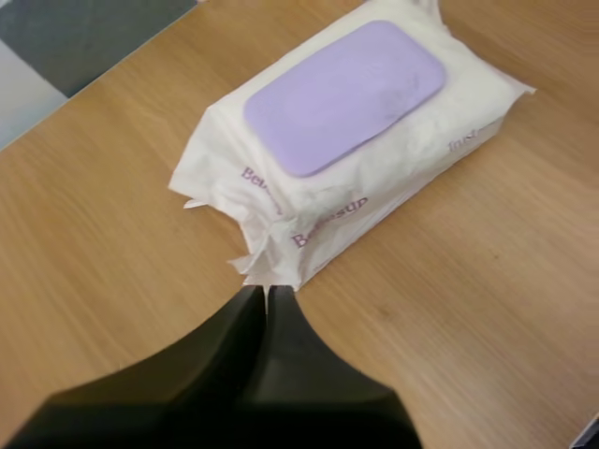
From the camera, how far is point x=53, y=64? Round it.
That's 31 centimeters.

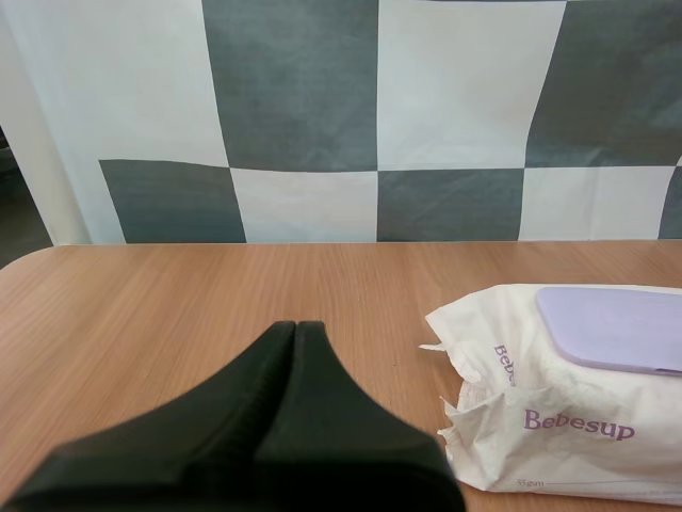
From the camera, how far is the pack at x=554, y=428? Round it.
That's 20 centimeters.

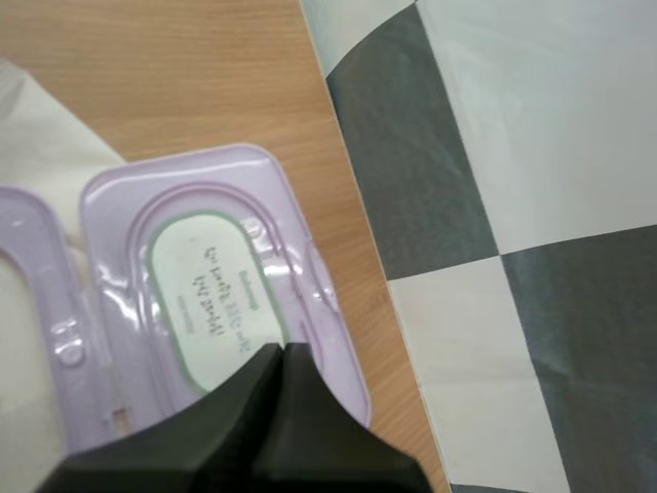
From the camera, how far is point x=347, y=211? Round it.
That's 27 centimeters.

